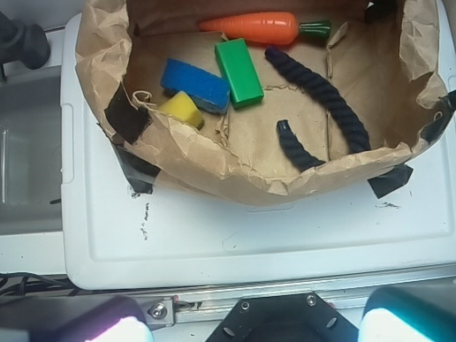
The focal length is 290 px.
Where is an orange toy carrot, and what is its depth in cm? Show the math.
Position in the image: (265, 26)
Endpoints: (200, 28), (330, 28)
Size in pixels = 330 - 200 = 130 px
Actual size ≈ 12.6 cm
Depth = focal length · actual size / size in pixels = 290 · 12.6 / 130 = 28.1 cm
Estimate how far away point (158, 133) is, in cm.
17.4
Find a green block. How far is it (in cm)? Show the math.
Position in the image: (232, 53)
Endpoints: (228, 41), (250, 104)
Size in pixels = √((250 - 228)² + (104 - 41)²) = 67 px
Actual size ≈ 6.3 cm
Depth = focal length · actual size / size in pixels = 290 · 6.3 / 67 = 27.3 cm
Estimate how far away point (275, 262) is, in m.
0.280
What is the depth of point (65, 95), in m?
0.297
